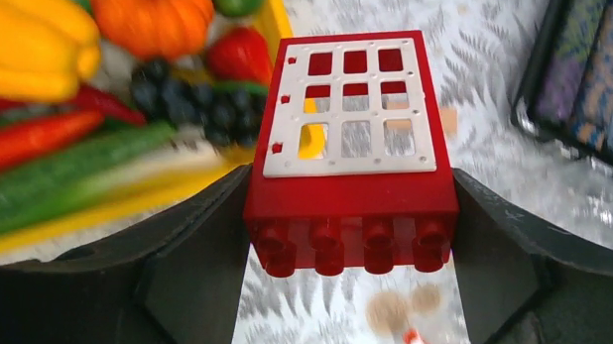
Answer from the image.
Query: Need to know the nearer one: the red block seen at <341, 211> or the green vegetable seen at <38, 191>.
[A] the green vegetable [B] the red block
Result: B
